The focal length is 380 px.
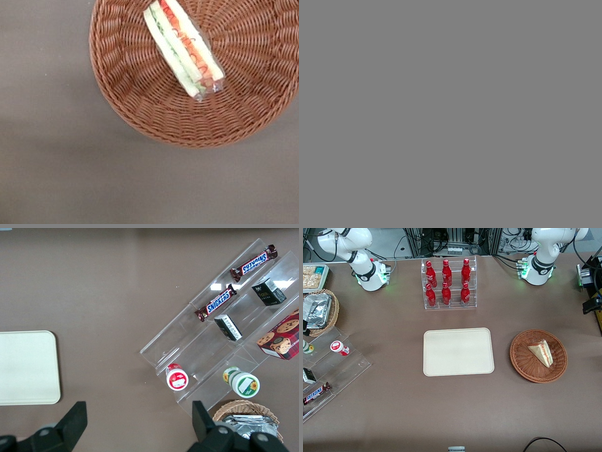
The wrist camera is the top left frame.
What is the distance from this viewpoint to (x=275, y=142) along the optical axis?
1.969ft

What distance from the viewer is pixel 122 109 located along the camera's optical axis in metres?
0.536

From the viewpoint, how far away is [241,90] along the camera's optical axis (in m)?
0.562

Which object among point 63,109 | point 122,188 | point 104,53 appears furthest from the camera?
point 122,188

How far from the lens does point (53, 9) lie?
0.549 metres

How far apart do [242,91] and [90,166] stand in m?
0.268

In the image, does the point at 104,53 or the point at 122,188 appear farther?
the point at 122,188

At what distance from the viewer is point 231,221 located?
648 mm

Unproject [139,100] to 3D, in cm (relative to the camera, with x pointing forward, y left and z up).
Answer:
(56.2, 1.5, 1.6)

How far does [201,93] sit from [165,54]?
0.071 meters

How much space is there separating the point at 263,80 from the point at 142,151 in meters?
0.215

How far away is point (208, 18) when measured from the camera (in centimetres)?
52.4

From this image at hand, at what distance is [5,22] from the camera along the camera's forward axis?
1.825 ft

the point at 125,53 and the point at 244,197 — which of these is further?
the point at 244,197

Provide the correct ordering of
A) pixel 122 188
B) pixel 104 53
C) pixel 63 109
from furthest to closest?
pixel 122 188
pixel 63 109
pixel 104 53

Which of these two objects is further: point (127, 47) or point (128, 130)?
point (128, 130)

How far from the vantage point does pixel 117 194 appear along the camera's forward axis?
638 millimetres

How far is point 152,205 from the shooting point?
64.4cm

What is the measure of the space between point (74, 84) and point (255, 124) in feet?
0.896

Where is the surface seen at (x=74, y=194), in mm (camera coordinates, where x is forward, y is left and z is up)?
(641, 128, -140)

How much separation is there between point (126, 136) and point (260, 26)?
256 millimetres

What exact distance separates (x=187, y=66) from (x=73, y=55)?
19.7cm

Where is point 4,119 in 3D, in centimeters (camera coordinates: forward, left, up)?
(60.4, 23.2, -1.2)
